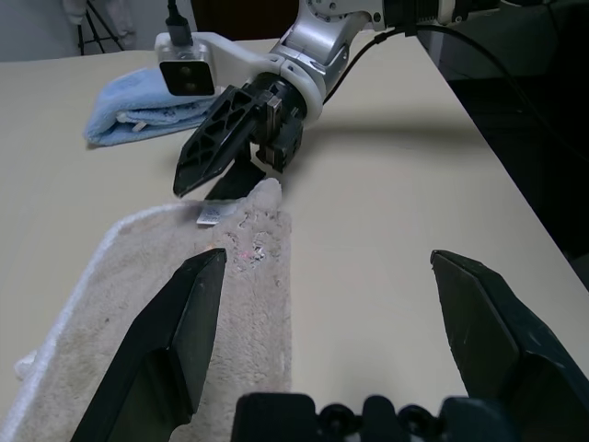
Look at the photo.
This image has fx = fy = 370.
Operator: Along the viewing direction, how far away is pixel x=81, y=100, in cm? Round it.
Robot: Its depth is about 57 centimetres.
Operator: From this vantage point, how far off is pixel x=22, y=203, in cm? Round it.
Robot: Somewhere near 35 centimetres.
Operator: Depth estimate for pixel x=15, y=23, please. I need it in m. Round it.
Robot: The depth is 1.90 metres.
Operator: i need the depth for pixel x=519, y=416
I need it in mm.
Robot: The camera is 77 millimetres from pixel x=519, y=416.
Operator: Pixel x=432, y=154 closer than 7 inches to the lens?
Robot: no
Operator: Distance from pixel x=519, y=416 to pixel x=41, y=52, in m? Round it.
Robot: Looks like 2.70 metres.
